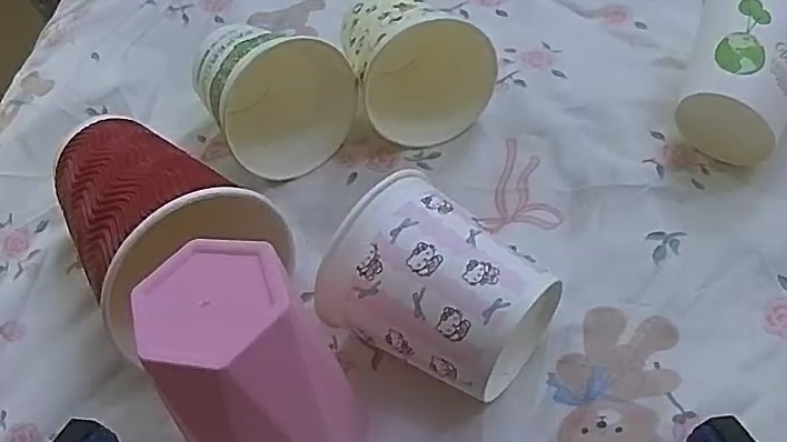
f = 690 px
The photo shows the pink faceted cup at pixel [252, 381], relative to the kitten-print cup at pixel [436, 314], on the left.
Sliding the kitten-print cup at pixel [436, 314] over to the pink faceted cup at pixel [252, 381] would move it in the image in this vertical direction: down.
